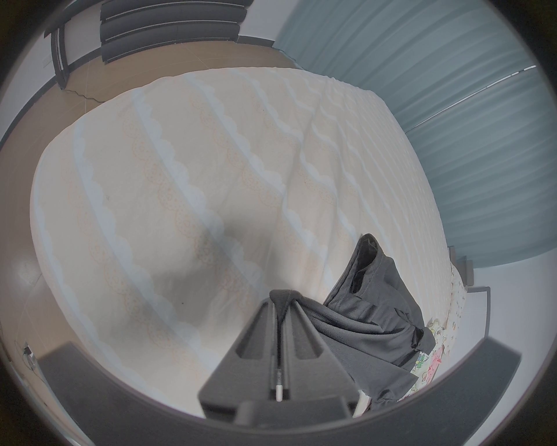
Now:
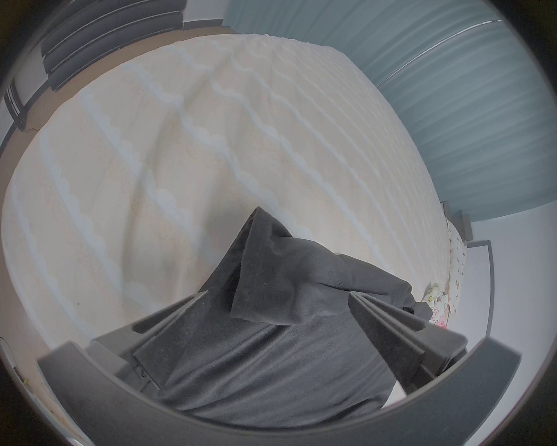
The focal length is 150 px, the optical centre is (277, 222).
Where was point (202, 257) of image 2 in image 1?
[315, 268]
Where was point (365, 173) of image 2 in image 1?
[399, 219]
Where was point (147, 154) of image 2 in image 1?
[279, 176]
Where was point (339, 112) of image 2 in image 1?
[385, 165]
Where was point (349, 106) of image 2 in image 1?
[390, 158]
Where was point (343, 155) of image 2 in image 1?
[388, 203]
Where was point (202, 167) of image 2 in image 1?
[317, 199]
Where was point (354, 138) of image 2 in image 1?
[394, 188]
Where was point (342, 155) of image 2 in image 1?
[387, 203]
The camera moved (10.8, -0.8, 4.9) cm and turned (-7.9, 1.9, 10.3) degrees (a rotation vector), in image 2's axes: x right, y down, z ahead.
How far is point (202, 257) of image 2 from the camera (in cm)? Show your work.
Same point in image 1: (315, 268)
Lens distortion: too large to triangulate
Estimated depth: about 11.9 cm
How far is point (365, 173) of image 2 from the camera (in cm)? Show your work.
Same point in image 1: (399, 219)
Lens distortion: too large to triangulate
Estimated depth: about 25.7 cm
